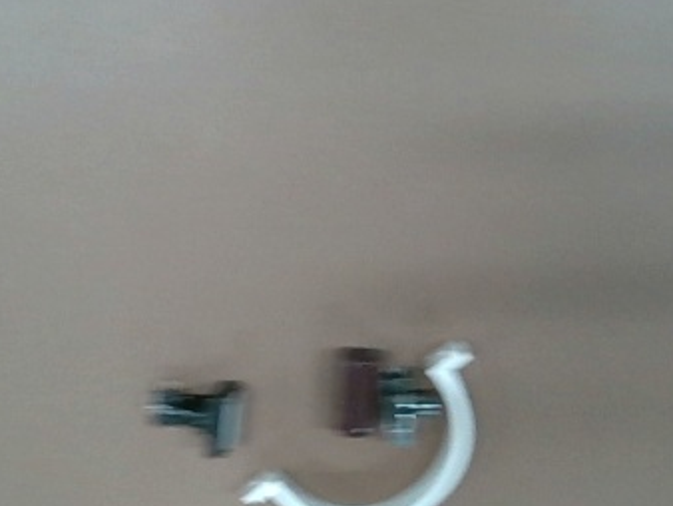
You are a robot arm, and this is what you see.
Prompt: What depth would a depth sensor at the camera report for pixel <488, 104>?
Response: Depth: 53.1 cm.

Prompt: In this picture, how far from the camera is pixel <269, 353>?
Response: Looks like 57.1 cm.

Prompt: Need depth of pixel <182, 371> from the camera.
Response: About 57.4 cm from the camera.

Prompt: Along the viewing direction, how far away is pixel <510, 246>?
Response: I'd estimate 55.5 cm.

